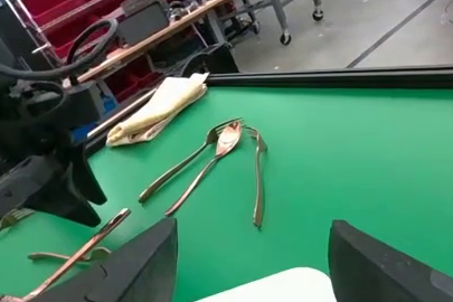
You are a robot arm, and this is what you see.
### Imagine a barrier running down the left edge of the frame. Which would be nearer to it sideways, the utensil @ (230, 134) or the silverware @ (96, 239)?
The silverware.

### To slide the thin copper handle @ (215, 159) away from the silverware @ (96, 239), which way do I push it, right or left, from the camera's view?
Right.

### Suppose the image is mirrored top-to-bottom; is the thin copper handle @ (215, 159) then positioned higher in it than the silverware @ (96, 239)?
No.

